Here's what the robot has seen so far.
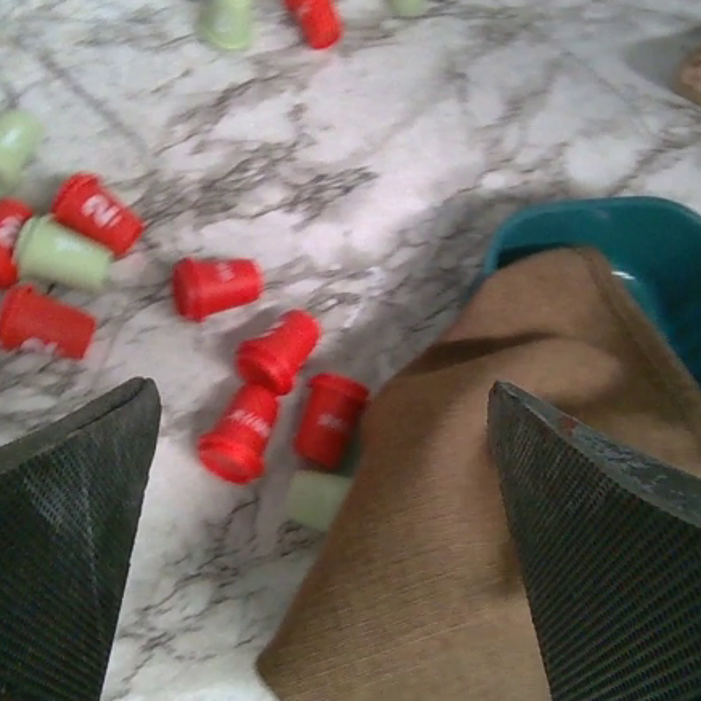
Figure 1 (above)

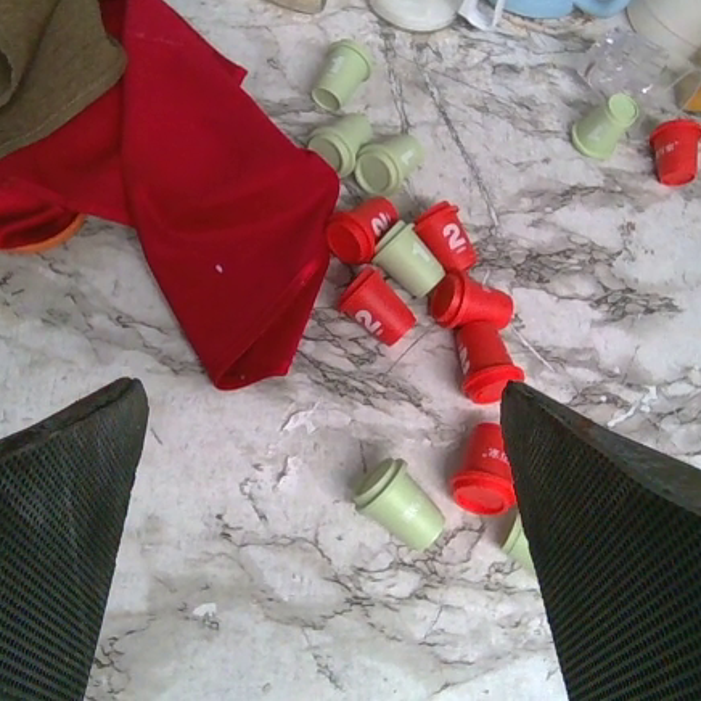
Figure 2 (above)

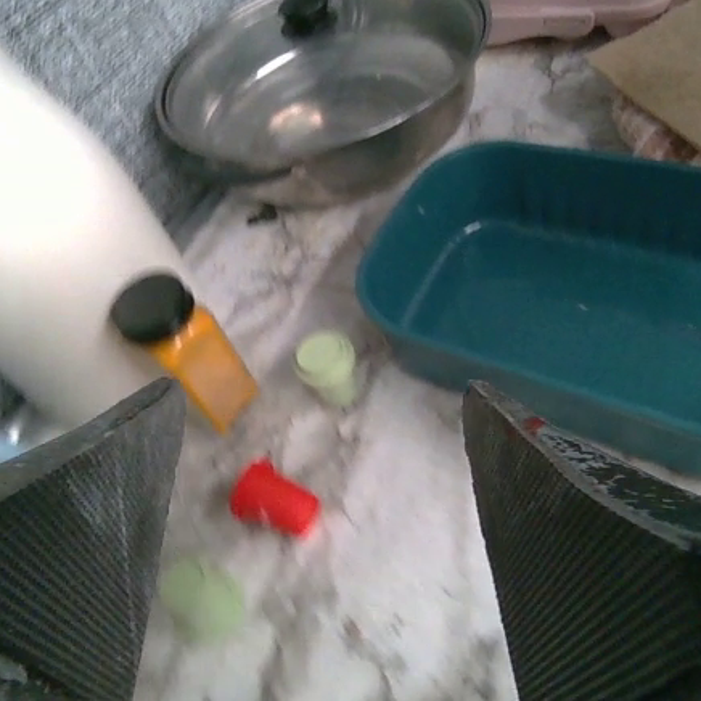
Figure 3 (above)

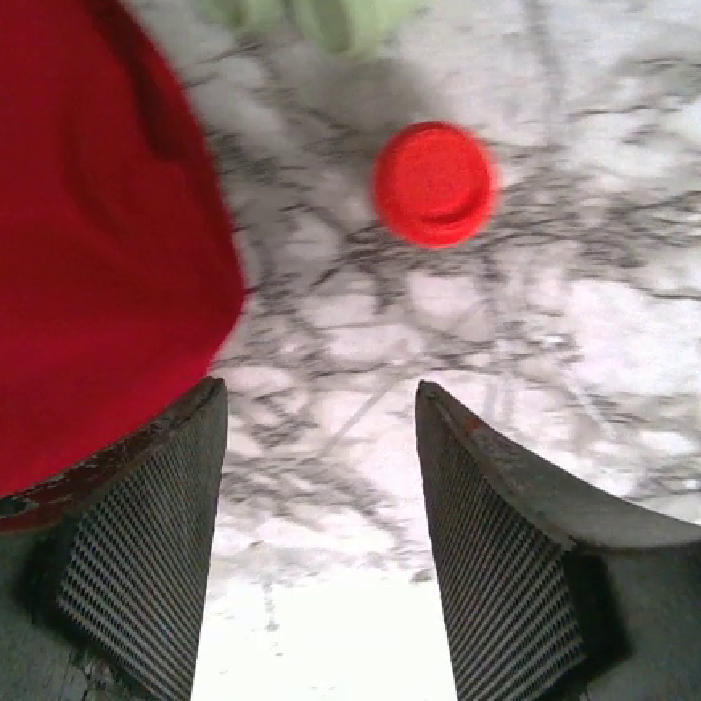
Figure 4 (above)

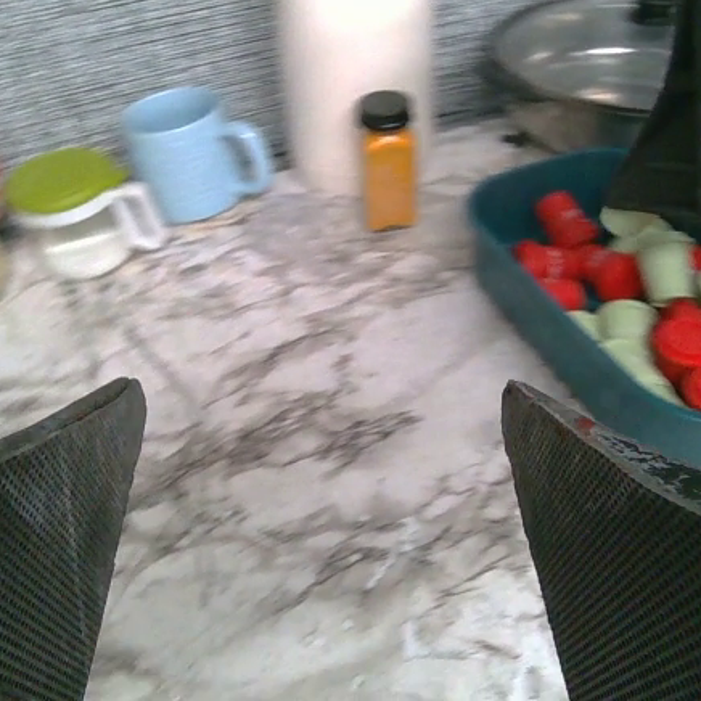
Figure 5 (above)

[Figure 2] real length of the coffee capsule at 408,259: 1.7 inches
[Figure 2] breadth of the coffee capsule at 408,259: 1.1 inches
